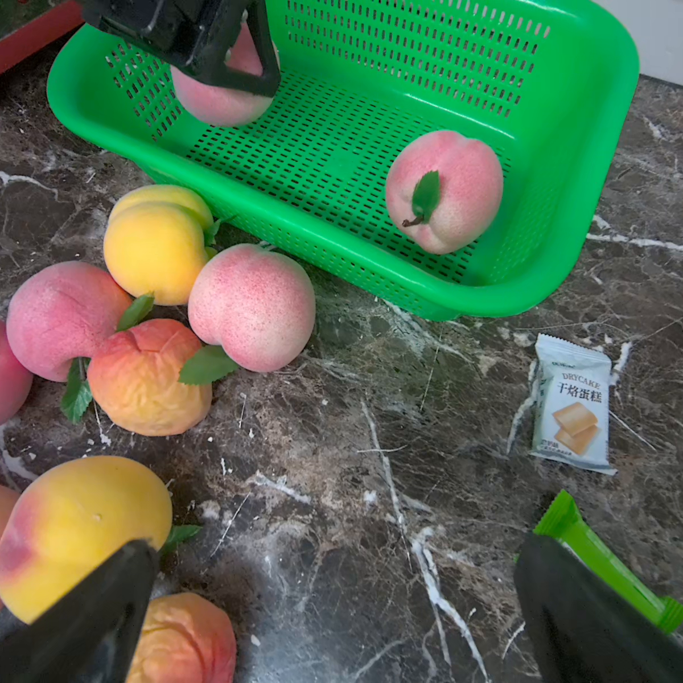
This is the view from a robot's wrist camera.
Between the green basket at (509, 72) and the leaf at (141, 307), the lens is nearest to the leaf.
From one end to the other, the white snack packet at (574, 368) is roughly 3.2 inches.
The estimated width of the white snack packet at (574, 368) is 1.9 inches.
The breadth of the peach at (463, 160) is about 3.1 inches.
